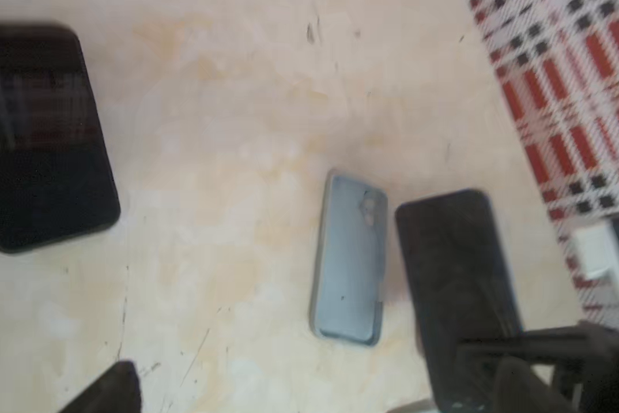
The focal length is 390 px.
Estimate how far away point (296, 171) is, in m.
0.382
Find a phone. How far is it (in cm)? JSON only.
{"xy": [26, 96], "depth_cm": 27.0}
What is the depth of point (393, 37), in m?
0.538
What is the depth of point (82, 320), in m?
0.255
